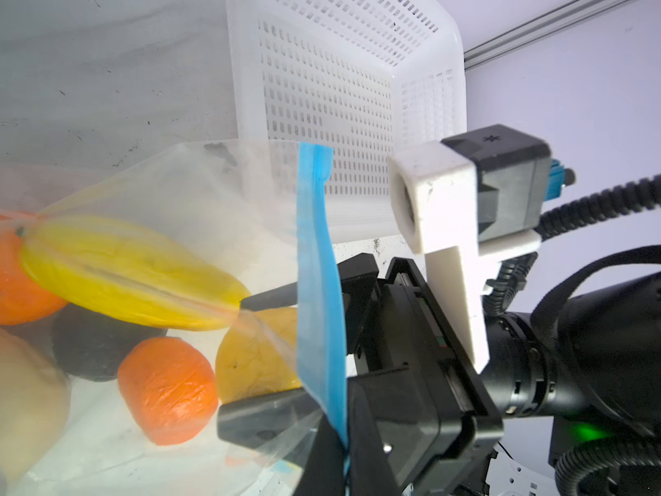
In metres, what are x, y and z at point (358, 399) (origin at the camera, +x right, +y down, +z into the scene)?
(0.009, 0.043, 0.085)

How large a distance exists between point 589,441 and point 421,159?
17.7 centimetres

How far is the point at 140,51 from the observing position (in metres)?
0.234

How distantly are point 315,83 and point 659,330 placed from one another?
0.360 meters

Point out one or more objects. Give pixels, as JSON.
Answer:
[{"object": "zipper", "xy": [318, 279]}]

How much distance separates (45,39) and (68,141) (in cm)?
6.2

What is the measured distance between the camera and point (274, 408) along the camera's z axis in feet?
0.354

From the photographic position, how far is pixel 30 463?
7.22 inches

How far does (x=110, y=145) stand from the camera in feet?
0.734

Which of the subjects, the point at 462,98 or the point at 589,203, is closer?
the point at 589,203

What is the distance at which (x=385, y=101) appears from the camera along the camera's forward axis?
443mm

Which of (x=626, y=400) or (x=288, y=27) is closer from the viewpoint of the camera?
(x=626, y=400)

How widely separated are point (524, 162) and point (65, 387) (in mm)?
271

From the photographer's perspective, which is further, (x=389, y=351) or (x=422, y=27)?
(x=422, y=27)

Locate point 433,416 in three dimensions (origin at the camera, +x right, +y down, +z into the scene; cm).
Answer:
(3.6, 5.5, 9.6)

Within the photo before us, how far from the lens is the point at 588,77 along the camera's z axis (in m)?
0.517

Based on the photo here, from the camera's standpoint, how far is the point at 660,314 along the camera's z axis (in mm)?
98

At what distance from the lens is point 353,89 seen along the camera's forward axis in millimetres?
393
